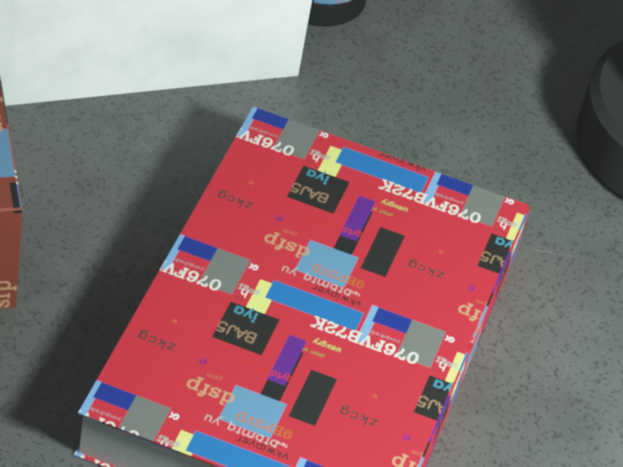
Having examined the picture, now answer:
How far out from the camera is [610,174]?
1.07m

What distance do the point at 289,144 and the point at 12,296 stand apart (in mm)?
145

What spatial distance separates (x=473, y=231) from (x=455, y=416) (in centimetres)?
8.6

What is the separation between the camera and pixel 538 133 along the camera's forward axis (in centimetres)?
110.3

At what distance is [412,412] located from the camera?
37.02 inches

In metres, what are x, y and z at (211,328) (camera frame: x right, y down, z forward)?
(-0.041, 0.039, 0.956)

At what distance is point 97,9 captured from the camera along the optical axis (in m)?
1.04

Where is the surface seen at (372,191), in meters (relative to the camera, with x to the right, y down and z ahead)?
(0.027, -0.019, 1.022)

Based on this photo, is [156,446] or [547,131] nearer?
[156,446]

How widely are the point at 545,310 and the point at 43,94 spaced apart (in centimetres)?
25.2

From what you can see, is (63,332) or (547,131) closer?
(63,332)

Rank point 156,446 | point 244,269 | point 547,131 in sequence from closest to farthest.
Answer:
point 156,446
point 244,269
point 547,131

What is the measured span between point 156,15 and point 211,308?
160mm

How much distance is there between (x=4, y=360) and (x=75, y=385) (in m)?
0.03

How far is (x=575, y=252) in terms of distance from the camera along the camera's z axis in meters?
1.05

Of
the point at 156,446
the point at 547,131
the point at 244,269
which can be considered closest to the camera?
the point at 156,446

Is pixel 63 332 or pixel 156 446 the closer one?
pixel 156 446

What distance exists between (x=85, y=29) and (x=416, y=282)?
0.638 feet

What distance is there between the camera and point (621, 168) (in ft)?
3.50

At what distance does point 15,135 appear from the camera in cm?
105.5

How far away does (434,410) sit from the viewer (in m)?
0.94

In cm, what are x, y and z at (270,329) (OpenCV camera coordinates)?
(-1.7, 4.0, 96.0)

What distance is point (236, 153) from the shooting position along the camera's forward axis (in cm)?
102.6
